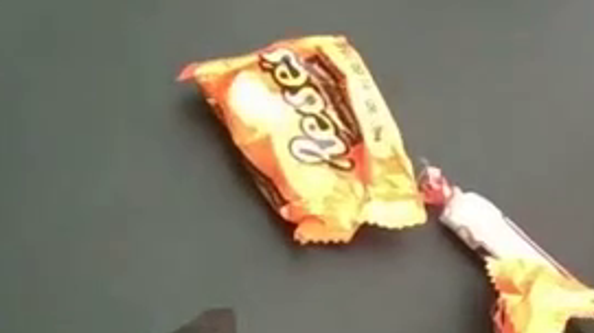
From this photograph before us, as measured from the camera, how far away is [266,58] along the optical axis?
0.21 metres

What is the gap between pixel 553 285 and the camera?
6.93 inches

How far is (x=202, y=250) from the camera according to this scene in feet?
0.65

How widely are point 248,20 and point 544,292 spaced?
0.439ft

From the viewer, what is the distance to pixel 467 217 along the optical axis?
0.20 meters

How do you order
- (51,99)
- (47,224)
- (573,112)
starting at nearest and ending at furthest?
(47,224) → (51,99) → (573,112)

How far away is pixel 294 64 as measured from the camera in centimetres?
20.9

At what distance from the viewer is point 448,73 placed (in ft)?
0.81

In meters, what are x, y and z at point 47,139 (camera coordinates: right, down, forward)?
(-0.072, -0.008, 0.210)

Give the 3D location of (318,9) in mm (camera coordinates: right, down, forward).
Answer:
(8, -54, 253)

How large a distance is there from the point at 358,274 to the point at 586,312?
2.45 inches

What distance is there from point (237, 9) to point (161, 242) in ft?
0.30

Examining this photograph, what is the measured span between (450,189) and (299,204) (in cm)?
4.9

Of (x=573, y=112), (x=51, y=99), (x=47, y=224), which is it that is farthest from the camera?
(x=573, y=112)

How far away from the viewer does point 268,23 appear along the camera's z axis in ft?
0.81

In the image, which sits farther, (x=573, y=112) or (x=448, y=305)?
(x=573, y=112)

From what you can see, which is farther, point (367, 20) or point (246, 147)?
point (367, 20)

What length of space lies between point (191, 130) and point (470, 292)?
0.10m

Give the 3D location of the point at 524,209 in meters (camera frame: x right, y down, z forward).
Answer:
(0.072, 0.014, 0.219)

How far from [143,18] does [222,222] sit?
3.13 inches

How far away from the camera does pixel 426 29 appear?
0.836 ft

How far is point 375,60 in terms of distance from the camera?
24.4 cm

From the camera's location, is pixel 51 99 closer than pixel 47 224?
No
